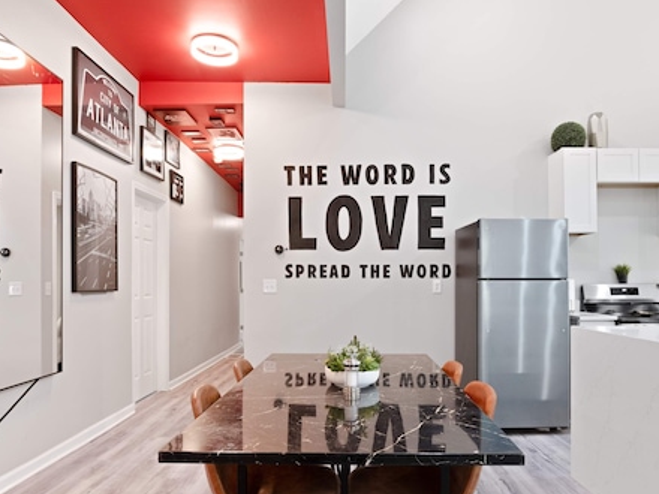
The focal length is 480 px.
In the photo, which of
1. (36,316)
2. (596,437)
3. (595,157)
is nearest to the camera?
(596,437)

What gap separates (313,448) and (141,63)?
12.5ft

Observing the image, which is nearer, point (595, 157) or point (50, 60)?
point (50, 60)

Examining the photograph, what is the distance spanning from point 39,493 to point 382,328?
272 cm

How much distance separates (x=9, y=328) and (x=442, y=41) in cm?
404

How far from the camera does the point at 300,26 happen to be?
344 cm

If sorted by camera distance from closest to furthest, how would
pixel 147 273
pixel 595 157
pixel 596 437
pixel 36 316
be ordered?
pixel 596 437 → pixel 36 316 → pixel 595 157 → pixel 147 273

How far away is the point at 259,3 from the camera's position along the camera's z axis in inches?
125

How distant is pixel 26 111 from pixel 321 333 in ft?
8.94

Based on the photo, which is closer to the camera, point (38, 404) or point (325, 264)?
point (38, 404)

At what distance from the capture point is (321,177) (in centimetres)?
439

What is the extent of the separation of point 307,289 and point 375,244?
0.74 metres

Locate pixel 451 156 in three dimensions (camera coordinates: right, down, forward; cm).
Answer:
(113, -83, 438)

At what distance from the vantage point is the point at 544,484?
2674 mm

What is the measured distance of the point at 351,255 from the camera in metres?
4.37

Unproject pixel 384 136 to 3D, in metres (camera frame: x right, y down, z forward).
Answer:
(0.51, -1.01, 4.40)

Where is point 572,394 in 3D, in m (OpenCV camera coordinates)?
(1.44, 0.87, 2.74)

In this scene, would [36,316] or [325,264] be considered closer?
[36,316]

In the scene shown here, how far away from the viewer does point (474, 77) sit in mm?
4413

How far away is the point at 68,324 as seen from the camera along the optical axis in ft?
10.9

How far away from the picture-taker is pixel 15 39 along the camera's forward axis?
288cm

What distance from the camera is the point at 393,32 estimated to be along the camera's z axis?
4.44 meters

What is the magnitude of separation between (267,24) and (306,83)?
102 centimetres
